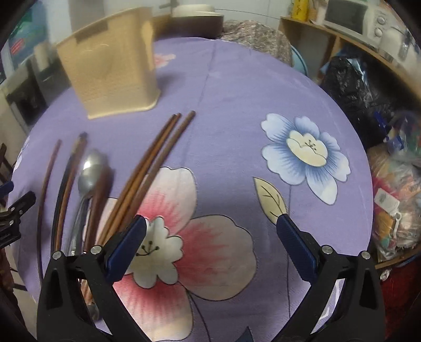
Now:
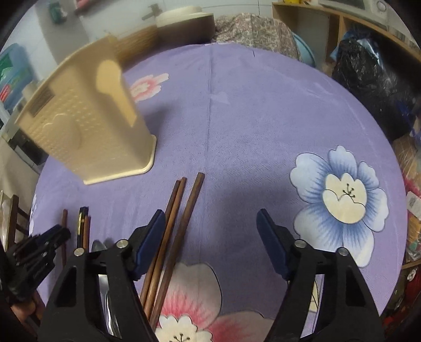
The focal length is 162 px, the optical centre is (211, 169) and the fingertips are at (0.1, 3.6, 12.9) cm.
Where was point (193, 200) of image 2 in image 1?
[183, 127]
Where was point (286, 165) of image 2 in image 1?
[258, 117]
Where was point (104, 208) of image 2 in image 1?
[103, 134]
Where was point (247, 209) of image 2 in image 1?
[225, 137]
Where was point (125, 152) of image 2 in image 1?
[139, 87]
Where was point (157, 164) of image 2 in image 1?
[158, 107]
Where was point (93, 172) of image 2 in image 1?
[100, 107]
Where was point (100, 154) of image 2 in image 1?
[118, 86]
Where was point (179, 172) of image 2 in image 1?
[175, 112]
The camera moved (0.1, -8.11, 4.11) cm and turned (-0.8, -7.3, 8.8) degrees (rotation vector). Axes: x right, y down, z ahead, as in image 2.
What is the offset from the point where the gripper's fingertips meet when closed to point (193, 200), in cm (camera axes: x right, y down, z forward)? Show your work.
Match in image 1: (183, 127)
Lens distortion: small
Without the rotation = (183, 127) rotated by (0.8, 7.3, -8.8) degrees = (198, 128)
Disparity in y = 128 - 200 = -72 px
Pixels from centre = 128 - 169 = -41 px
Depth = (focal length · move down - pixels from centre · move ahead) / disparity = (162 · (-8.11) - (-41) · 4.11) / (-72) = (-1313.82 - (-168.51)) / (-72) = -1145.31 / (-72) = 15.9 cm
Right of the camera = (x - centre x) · depth / focal length = (193 - 211) · 15.9 / 162 = -1.8 cm
Down from the camera = (y - centre y) · depth / focal length = (200 - 169) · 15.9 / 162 = 3.0 cm
Offset = (right, down, depth) - fingertips = (-1.8, 3.0, 15.9) - (0.1, 3.6, 12.9) = (-1.9, -0.6, 3.0) cm
Would closing now pinch that exact spot? no
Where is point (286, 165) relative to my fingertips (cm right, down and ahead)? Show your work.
Match in image 1: (258, 117)
Lens distortion: too large to triangulate
Depth ≈ 15.8 cm
Right of the camera ≈ 7.9 cm
Down from the camera ≈ -0.4 cm
Offset = (right, down, depth) - fingertips = (7.9, -0.4, 15.8) - (0.1, 3.6, 12.9) = (7.8, -4.0, 2.9) cm
Would closing now pinch that exact spot? no
